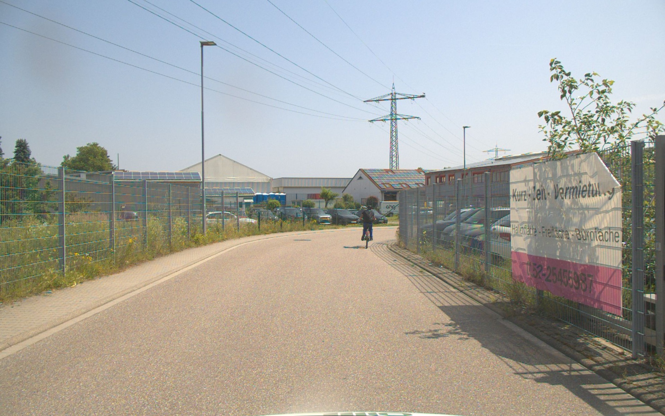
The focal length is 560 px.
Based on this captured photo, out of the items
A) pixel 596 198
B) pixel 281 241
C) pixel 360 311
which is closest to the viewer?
pixel 596 198

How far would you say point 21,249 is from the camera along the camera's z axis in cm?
1081

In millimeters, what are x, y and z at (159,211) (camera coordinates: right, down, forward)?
(-5347, 200, 16721)

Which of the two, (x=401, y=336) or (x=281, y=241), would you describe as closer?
(x=401, y=336)

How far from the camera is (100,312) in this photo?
25.6 ft

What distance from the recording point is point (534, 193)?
824cm

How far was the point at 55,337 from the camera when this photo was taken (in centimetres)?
636

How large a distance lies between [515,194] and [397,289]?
275 centimetres

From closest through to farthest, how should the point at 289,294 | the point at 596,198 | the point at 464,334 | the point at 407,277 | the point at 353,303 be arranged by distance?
the point at 596,198, the point at 464,334, the point at 353,303, the point at 289,294, the point at 407,277

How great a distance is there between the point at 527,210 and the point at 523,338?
256 centimetres

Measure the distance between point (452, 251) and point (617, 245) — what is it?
7.61 meters

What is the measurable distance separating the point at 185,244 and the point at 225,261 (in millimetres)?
4899

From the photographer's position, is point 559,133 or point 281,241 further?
point 281,241

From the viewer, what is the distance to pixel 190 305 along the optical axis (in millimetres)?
8456

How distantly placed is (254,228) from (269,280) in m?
17.7

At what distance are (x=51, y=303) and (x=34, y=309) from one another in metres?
0.38

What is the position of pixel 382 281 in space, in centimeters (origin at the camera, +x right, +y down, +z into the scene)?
(91, 151, 1155)

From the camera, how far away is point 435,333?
6.84 m

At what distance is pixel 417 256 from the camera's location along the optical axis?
17.2m

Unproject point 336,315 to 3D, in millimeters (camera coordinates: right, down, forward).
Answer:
(-18, 1476, 7830)

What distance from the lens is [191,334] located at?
6682 mm

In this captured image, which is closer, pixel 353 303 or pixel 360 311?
pixel 360 311

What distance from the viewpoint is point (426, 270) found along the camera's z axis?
535 inches
